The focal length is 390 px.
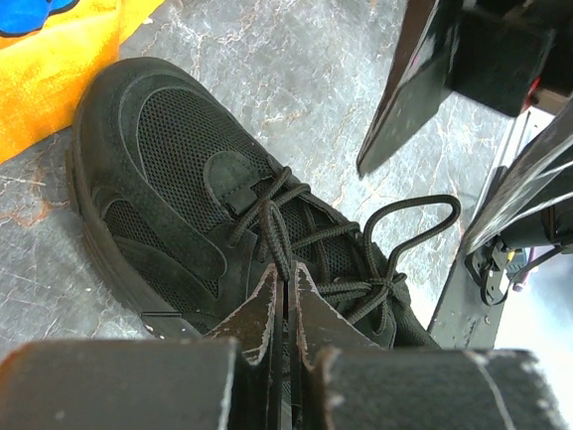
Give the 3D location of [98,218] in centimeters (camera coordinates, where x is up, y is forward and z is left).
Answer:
(-0.2, 17.7, 8.5)

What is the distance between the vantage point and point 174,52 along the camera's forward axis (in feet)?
0.842

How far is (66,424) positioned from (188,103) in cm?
17.3

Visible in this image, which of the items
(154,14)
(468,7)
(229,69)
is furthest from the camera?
(229,69)

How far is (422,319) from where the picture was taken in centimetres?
38.0

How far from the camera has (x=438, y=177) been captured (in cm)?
44.5

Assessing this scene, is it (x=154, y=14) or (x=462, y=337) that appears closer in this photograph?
(x=154, y=14)

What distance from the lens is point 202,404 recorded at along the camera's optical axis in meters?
0.031

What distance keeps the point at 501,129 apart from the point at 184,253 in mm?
579

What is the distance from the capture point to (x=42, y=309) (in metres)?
0.186

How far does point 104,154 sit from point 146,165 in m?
0.018

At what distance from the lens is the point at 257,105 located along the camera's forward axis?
29.3cm

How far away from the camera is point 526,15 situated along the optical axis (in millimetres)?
166

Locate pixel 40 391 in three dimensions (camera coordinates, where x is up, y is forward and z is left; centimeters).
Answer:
(-1.5, 3.2, 2.0)

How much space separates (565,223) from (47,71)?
1.559ft

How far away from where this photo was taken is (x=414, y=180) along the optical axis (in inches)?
16.25

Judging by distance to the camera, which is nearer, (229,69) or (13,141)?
(13,141)

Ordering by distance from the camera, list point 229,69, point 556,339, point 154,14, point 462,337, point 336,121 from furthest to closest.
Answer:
point 556,339, point 462,337, point 336,121, point 229,69, point 154,14

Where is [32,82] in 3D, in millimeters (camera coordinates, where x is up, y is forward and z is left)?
(61, 181, 117)

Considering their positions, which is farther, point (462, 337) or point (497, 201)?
point (462, 337)

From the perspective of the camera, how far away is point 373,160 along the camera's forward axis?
0.652 ft

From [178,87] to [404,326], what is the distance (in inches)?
6.30

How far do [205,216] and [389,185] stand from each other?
0.822 feet
